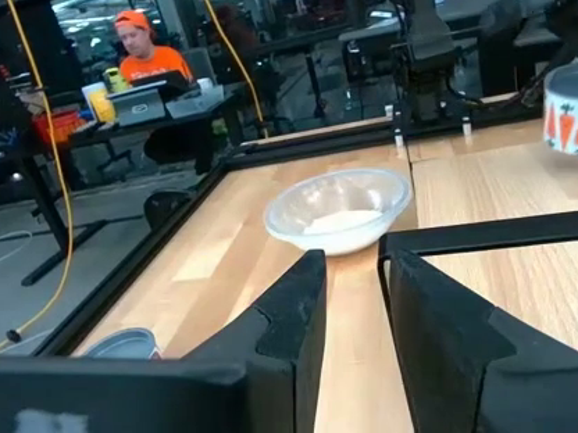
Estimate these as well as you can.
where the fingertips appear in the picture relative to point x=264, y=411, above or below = above
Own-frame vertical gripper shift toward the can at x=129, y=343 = down
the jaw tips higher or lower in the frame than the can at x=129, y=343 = higher
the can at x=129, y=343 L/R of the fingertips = left
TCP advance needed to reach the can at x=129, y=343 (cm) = 19.9
